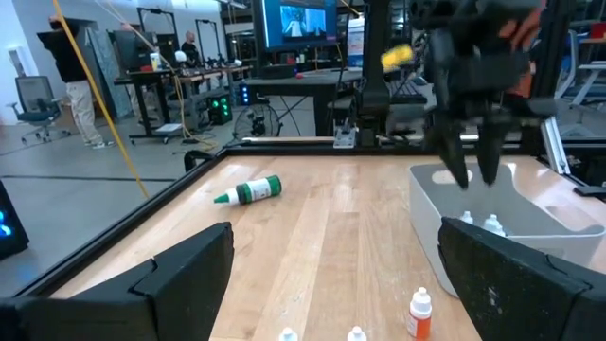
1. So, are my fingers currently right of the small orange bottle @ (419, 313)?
no
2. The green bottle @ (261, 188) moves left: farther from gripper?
yes
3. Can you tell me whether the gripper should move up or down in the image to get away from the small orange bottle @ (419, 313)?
up
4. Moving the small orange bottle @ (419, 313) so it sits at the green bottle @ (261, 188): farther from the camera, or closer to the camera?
farther
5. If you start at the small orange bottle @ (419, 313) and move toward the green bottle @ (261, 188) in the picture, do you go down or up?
up
